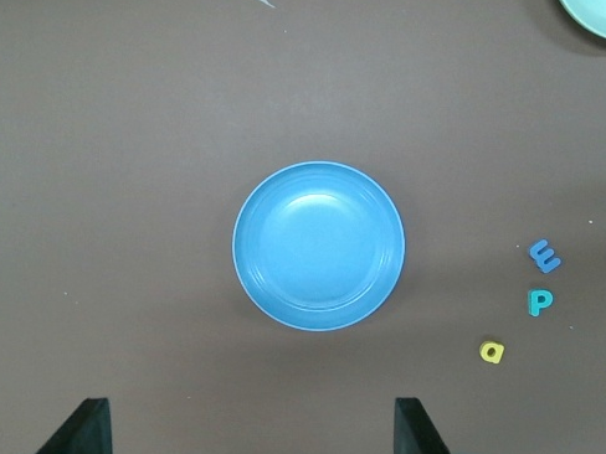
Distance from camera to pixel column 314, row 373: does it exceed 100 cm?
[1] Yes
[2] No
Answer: 2
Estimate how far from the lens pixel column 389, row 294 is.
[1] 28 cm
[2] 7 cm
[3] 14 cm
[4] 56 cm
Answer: 4
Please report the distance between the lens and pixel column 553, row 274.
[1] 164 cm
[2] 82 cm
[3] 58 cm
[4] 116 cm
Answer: 3
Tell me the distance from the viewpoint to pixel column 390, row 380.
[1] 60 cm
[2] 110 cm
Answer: 1
